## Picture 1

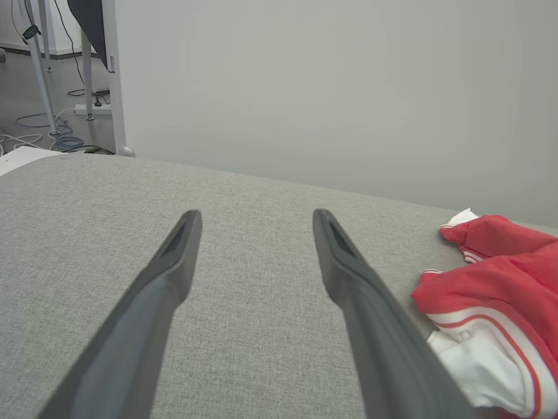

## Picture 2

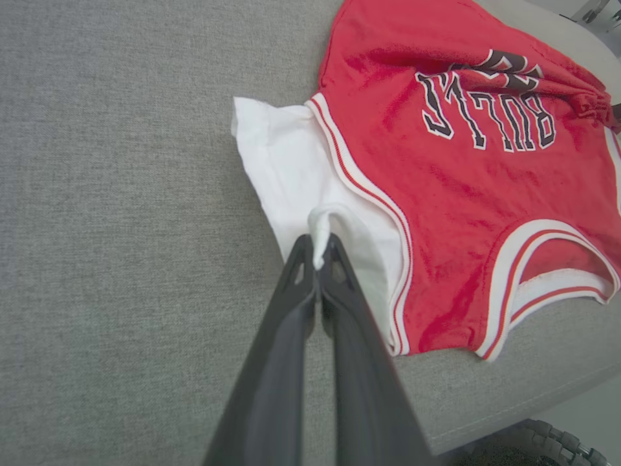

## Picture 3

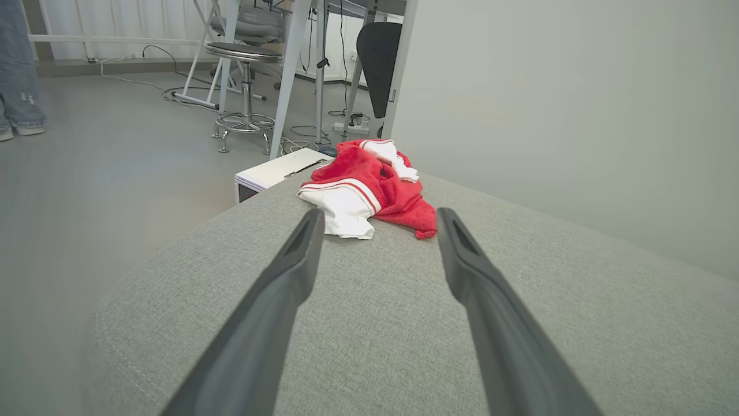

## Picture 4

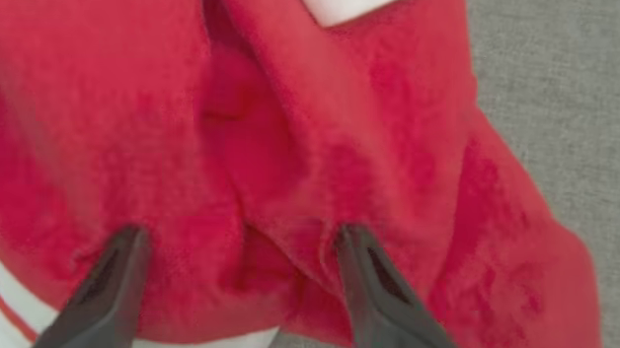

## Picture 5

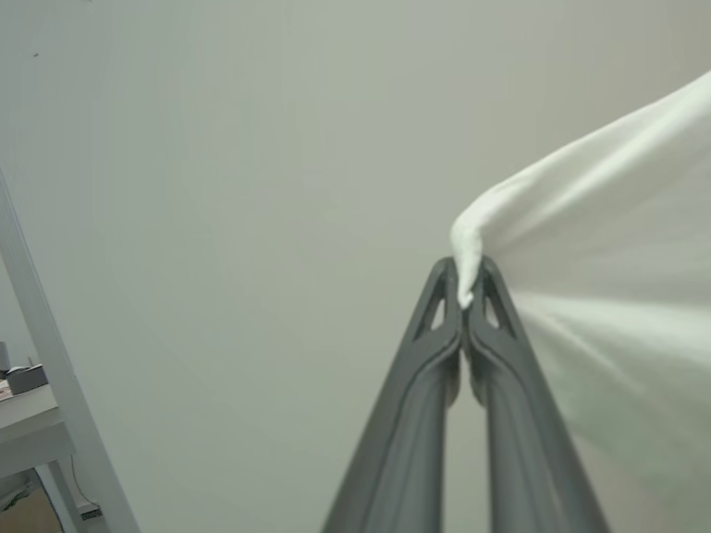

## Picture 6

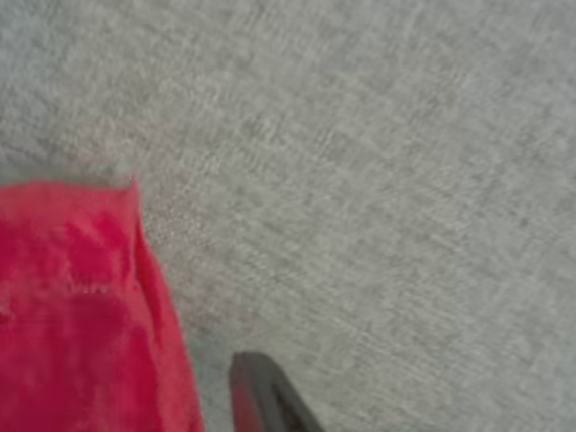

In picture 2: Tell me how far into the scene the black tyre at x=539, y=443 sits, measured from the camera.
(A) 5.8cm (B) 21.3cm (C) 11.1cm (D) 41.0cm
(D) 41.0cm
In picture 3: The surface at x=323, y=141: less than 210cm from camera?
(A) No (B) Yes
(B) Yes
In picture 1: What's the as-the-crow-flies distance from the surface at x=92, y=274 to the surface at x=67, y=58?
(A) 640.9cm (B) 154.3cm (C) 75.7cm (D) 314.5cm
(D) 314.5cm
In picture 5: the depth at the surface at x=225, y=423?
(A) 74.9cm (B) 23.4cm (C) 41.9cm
(C) 41.9cm
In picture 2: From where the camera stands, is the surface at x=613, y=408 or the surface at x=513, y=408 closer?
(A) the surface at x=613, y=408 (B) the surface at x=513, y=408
(B) the surface at x=513, y=408
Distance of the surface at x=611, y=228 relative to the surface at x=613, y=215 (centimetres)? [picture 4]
0.3cm
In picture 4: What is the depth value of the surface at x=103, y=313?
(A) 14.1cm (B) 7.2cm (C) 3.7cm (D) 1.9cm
(B) 7.2cm
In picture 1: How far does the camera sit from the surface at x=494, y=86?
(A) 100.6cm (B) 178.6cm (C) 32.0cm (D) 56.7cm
(D) 56.7cm
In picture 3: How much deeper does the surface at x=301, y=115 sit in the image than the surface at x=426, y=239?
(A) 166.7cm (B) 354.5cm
(A) 166.7cm
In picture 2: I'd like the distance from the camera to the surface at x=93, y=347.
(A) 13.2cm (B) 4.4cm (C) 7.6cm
(A) 13.2cm
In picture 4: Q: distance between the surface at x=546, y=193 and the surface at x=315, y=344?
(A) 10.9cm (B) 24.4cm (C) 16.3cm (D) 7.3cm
(D) 7.3cm
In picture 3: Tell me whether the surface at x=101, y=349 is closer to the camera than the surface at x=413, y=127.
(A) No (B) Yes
(B) Yes
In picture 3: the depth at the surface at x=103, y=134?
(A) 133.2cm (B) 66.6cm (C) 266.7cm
(A) 133.2cm
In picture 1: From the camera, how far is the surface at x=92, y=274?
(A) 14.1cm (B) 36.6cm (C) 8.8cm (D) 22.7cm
(D) 22.7cm
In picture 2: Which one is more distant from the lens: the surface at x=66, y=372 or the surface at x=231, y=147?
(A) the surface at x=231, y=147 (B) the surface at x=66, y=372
(A) the surface at x=231, y=147
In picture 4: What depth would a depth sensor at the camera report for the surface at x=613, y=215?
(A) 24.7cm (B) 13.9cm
(B) 13.9cm
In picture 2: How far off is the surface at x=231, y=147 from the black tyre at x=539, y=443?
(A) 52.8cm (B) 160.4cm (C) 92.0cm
(A) 52.8cm
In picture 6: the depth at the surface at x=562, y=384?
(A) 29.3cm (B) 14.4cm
(B) 14.4cm
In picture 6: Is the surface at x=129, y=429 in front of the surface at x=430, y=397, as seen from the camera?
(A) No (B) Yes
(B) Yes
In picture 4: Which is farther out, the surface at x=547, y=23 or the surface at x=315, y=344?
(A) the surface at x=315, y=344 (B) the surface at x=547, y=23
(B) the surface at x=547, y=23
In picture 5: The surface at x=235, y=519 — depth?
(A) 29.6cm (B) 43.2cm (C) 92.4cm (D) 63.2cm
(B) 43.2cm
